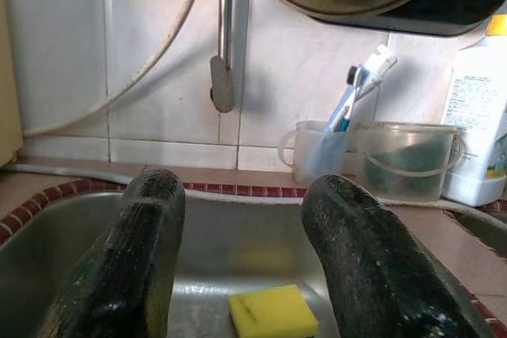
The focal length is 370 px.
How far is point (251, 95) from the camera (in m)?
0.52
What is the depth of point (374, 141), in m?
0.43
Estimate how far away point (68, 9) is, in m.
0.49
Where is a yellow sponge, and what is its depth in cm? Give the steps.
Pixel: (273, 315)
Endpoints: (233, 323), (310, 309)
Size in the image = sqrt((310 - 233)^2 + (323 - 309)^2) = 78 px
Real size: about 9.7 cm
Distance from the camera = focal length * real size / size in the image = 370 * 9.7 / 78 = 46.0 cm
